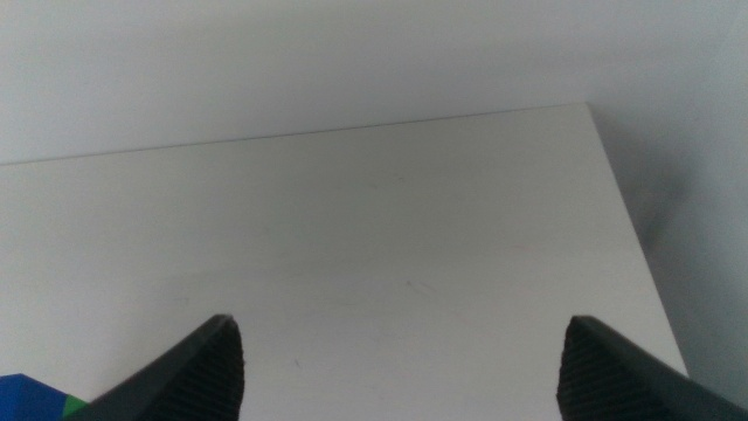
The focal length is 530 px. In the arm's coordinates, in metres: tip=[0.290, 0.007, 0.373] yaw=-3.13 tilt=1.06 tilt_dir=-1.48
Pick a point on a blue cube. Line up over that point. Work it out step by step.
Blue cube: pixel (25, 397)
Spot straight below the gripper: below the image
Gap right in the image ≈ -0.280 m
Gap up in the image ≈ 0.084 m
Image right, in the arm's axes = (cos(yaw), sin(yaw)) = (cos(-3.13), sin(-3.13)) = (-1.000, -0.012)
Image up, in the arm's axes = (-sin(yaw), cos(yaw)) = (0.012, -1.000)
Move = gap right · image right + gap up · image up = -0.280 · (-1.000, -0.012) + 0.084 · (0.012, -1.000) = (0.281, -0.081) m
Target = tip + move = (0.290, 0.007) + (0.281, -0.081) = (0.571, -0.074) m
Distance to move = √(0.281² + (-0.081)²) = 0.292 m
Lined up before the move (within 0.02 m)? 0.292 ≥ 0.02, so no
